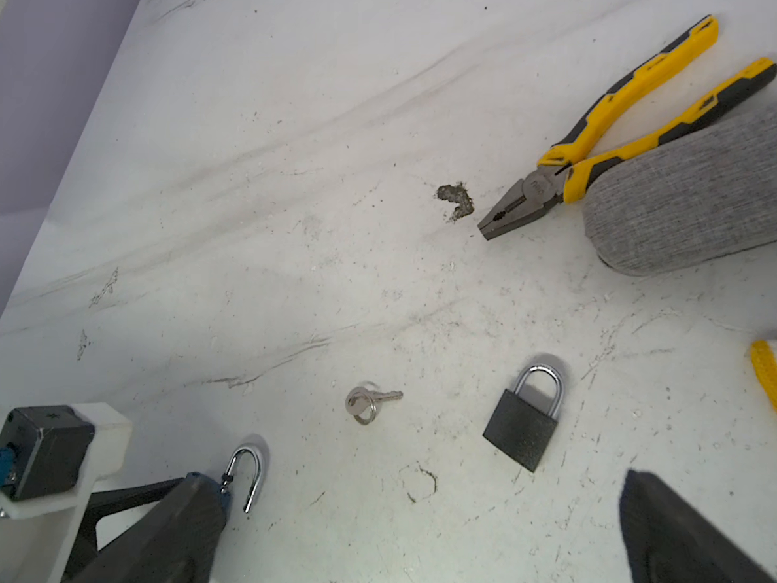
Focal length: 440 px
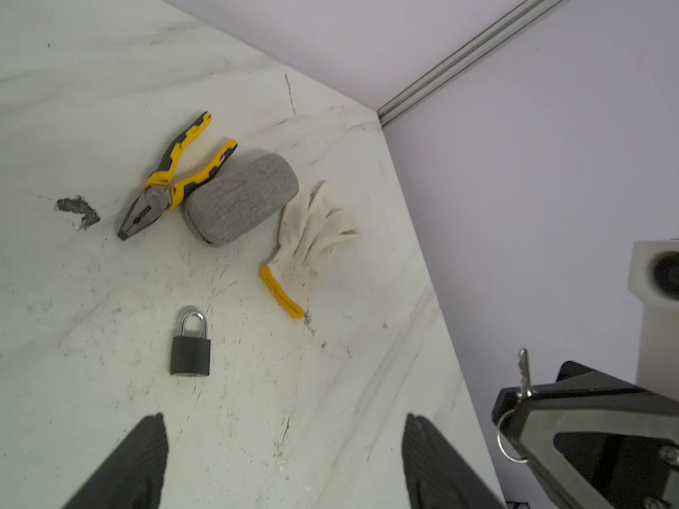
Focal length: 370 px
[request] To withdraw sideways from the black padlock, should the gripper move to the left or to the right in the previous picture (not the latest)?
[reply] Left
